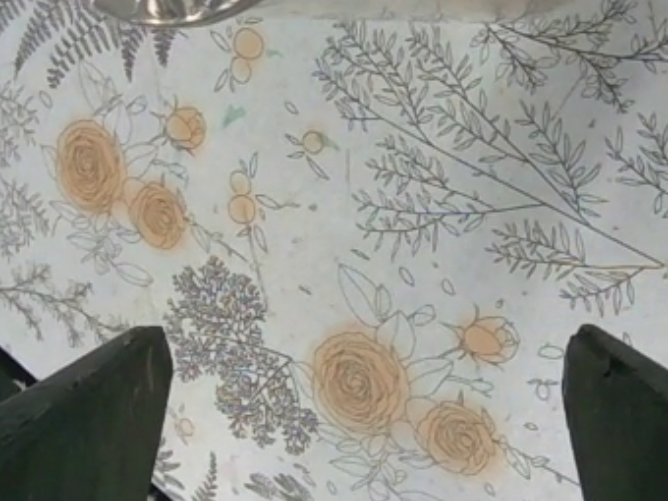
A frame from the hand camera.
Input: Is pixel (556, 437) further back in the scene than pixel (663, 142)? Return a boolean.
Output: True
Input: Give me the range from the camera to pixel (221, 376). I need it in cm. Answer in a sentence.
Output: From the viewpoint of this photo, pixel (221, 376) is 34.7 cm away.
Input: In the actual world, pixel (264, 470) is how far from pixel (663, 142)? I need it in cm. Answer in a sentence.
Output: The direct distance between pixel (264, 470) and pixel (663, 142) works out to 20.2 cm.
Input: What's the distance from my viewpoint to pixel (564, 264)? I need it in cm. Tell me briefly.
Output: Along the camera's viewing axis, pixel (564, 264) is 26.2 cm out.
Input: What is the depth value of pixel (264, 470)? I need it in cm. Tell me briefly.
Output: Pixel (264, 470) lies at roughly 34.6 cm from the camera.
Input: Estimate how far pixel (564, 264) lies from pixel (219, 278) in the physical scene. I need it in cm. Tell me briefly.
Output: Pixel (219, 278) and pixel (564, 264) sit about 13.8 cm from each other.
Input: What is the depth value of pixel (219, 278)? I need it in cm. Tell me briefly.
Output: Measured from the camera, pixel (219, 278) is 33.6 cm away.
